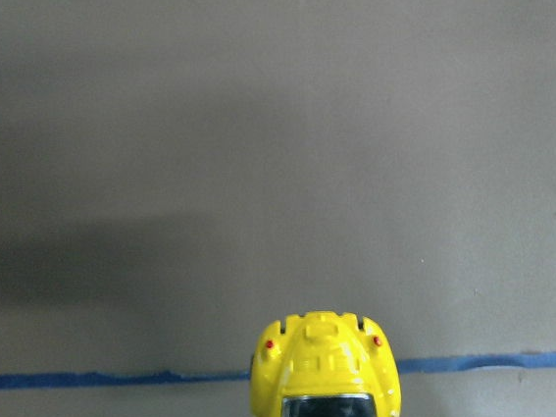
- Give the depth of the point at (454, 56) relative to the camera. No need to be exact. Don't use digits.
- Two hundred sixty-three millimetres
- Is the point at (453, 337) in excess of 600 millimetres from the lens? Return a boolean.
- False
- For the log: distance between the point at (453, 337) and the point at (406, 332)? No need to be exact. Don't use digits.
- Twenty-nine millimetres
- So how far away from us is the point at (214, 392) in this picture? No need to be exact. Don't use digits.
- Two hundred eighty millimetres
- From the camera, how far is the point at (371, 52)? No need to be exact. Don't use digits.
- Two hundred sixty-five millimetres
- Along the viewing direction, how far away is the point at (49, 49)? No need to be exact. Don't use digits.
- Two hundred seventy-one millimetres
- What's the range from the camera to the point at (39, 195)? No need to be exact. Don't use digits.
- Two hundred seventy-seven millimetres
